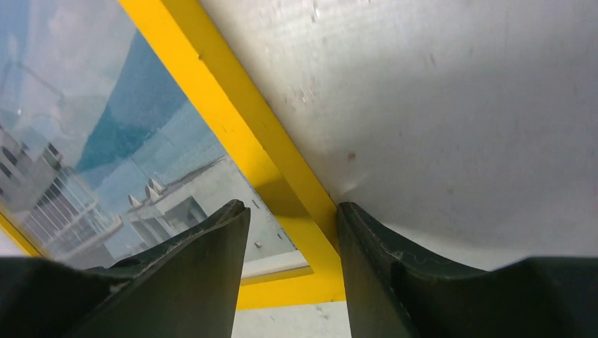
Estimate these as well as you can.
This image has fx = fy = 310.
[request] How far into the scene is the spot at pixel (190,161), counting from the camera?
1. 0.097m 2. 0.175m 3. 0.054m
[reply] 2.
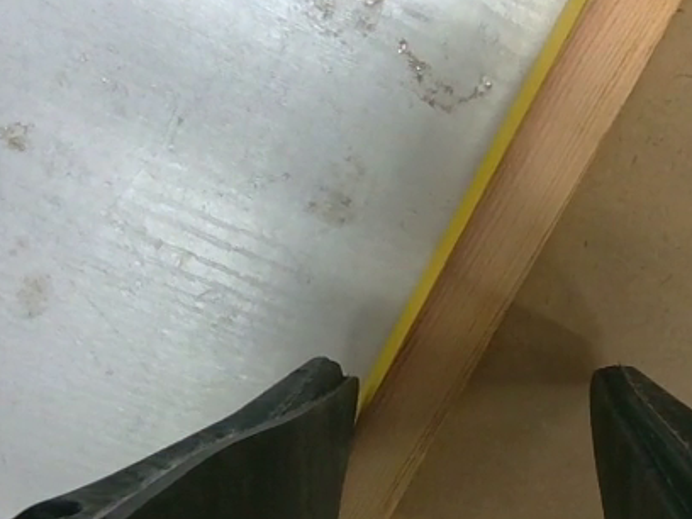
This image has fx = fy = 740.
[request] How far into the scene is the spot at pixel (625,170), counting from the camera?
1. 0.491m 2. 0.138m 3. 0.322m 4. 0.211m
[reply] 2.
